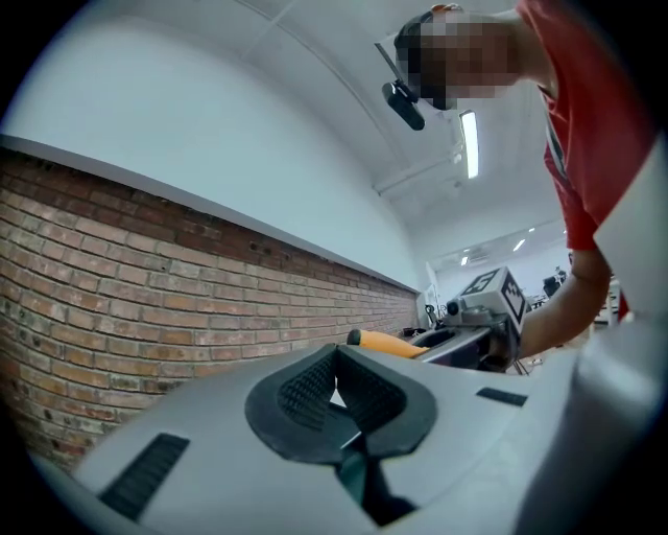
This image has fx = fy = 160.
> So how far away from us is pixel 390,182 in this picture? Measure in m. Number only.
2.17
> Compare pixel 370,180 with pixel 453,305: which one is closer to the camera?
pixel 453,305
> How far is pixel 398,259 from me, looking through this camera? Measure in m. Number only.
2.19
> Find the difference in distance from the camera, pixel 430,132 versus pixel 294,381. Measure in m. Number only.
1.63
> Is pixel 451,275 nearer than 3 m to the camera or not? Reply YES or NO.
NO.
> Determine the distance from pixel 430,132 to pixel 453,305. Measure in m. Number only.
2.85
